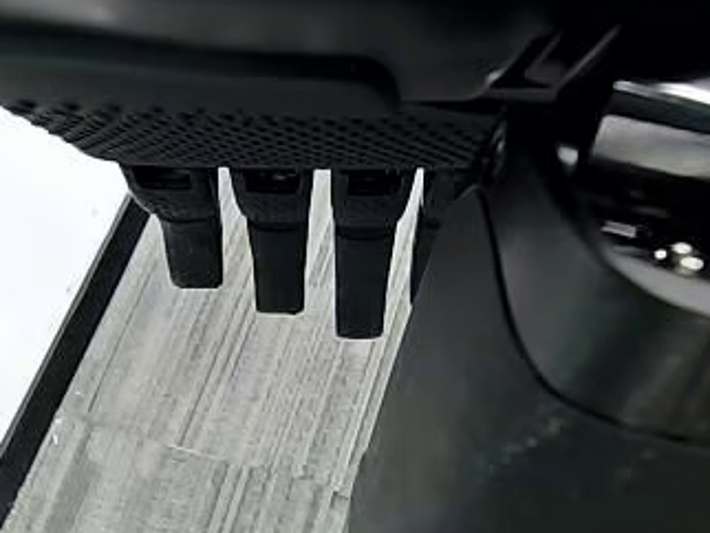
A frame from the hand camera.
Operator: How far is point x=179, y=115 from me, looking through this camera (cm)? Return JSON.
Robot: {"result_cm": 7.1}
Operator: Which one's further back, point x=554, y=404 or point x=358, y=368? Return JSON.
Robot: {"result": "point x=358, y=368"}
Operator: Find the distance between point x=534, y=362 and the camera. [cm] Return JSON.
Robot: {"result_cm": 6.5}
Operator: Along the viewing direction, how far away is point x=567, y=417 (cm)? Return JSON.
Robot: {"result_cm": 6.4}
Operator: Find the distance between point x=700, y=472 and the camera. [cm] Return JSON.
Robot: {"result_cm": 6.3}
Operator: Can you tell if point x=459, y=496 is more than 4.3 cm away from the camera? Return JSON.
Robot: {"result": true}
Operator: Distance, point x=358, y=368 to point x=567, y=417 (cm)? Return JSON.
Robot: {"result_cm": 57.3}
